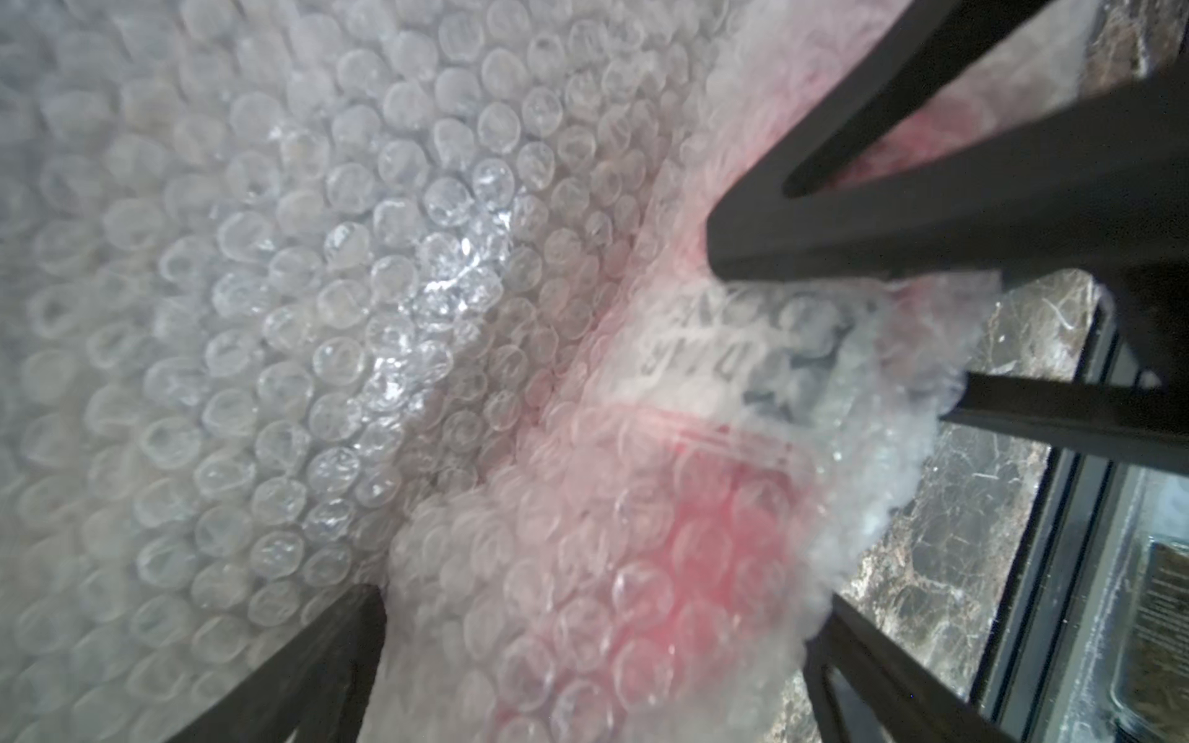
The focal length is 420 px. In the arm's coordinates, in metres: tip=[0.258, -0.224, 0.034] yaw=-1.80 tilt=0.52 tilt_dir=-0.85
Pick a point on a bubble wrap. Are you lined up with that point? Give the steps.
Bubble wrap: at (360, 308)
Spot straight below the gripper: (566, 560)
Gap right in the picture ≈ -0.048 m
Gap up in the picture ≈ 0.064 m
Picture right, in the arm's axes = (cos(yaw), sin(yaw)) = (cos(-1.80), sin(-1.80)) = (-0.227, -0.974)
Picture up, in the arm's axes = (-sin(yaw), cos(yaw)) = (0.974, -0.227)
Move = gap right · picture right + gap up · picture up = -0.048 · (-0.227, -0.974) + 0.064 · (0.974, -0.227) = (0.073, 0.032) m
Goal = tip + move = (0.258, -0.224) + (0.073, 0.032) = (0.331, -0.192) m
Distance to move = √(0.073² + 0.032²) = 0.080 m
Lined up (within 0.02 m)? 0.080 ≥ 0.02, so no
